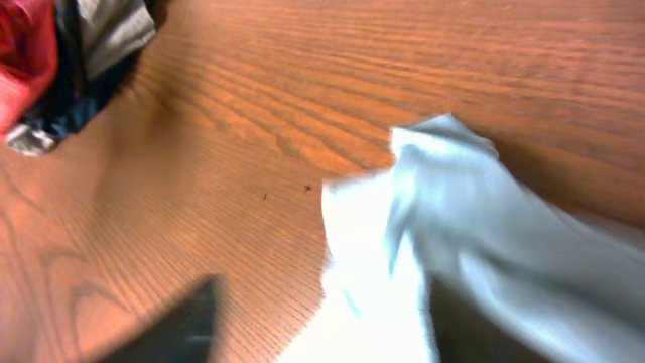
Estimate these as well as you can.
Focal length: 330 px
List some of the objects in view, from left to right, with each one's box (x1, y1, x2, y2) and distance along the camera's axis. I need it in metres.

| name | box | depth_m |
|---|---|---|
| black and gray cloth | [6, 0, 156, 156] | 0.395 |
| light blue cloth | [322, 115, 645, 363] | 0.185 |

